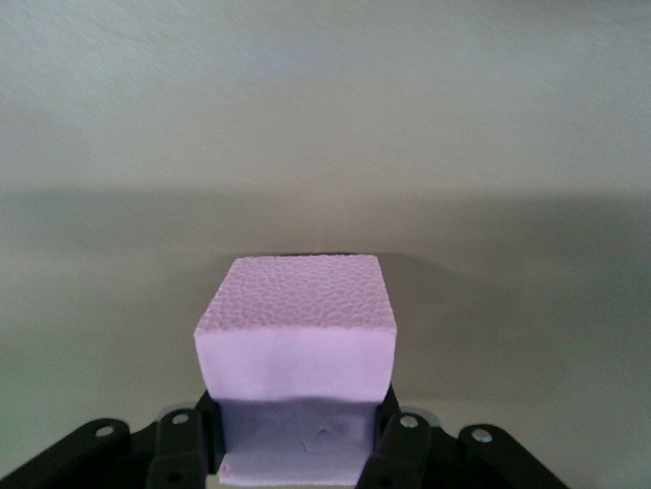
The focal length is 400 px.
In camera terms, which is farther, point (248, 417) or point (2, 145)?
point (2, 145)

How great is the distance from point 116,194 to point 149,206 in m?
0.016

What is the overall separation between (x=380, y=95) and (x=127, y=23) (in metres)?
0.108

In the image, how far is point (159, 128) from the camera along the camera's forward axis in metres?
0.172

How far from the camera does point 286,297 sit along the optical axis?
5.02 inches

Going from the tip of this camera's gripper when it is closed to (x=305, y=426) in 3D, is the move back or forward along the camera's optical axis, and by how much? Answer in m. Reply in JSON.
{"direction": "back", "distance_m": 0.041}

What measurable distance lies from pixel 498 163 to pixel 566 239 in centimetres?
5.0

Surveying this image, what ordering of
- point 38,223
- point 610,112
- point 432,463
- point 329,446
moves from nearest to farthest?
point 432,463
point 329,446
point 610,112
point 38,223

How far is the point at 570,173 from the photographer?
173 millimetres

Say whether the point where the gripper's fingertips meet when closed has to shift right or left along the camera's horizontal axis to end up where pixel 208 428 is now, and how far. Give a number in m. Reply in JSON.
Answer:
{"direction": "left", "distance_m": 0.027}

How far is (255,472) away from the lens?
0.424 feet

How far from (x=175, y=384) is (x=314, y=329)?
0.455 ft

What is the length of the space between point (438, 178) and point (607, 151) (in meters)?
0.073

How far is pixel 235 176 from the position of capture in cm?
17.8

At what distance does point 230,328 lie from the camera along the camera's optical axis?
0.112m

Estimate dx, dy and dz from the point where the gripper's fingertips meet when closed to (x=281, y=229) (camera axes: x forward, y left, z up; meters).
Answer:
(0.021, 0.012, 0.071)

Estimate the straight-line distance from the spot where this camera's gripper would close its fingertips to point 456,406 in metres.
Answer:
0.096

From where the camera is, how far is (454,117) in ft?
0.551

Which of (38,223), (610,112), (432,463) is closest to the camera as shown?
(432,463)

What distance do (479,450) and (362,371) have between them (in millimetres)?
37

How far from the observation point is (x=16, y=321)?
204 mm

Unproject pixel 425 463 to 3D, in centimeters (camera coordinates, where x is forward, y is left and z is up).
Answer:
(9.9, -2.5, -5.4)

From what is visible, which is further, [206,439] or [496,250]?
[496,250]

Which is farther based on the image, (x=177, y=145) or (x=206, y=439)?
(x=177, y=145)

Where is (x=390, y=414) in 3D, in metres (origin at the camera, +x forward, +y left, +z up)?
(0.123, -0.019, -0.052)

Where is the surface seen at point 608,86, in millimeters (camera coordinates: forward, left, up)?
(162, -116, 68)

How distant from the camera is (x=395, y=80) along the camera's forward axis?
6.46 inches
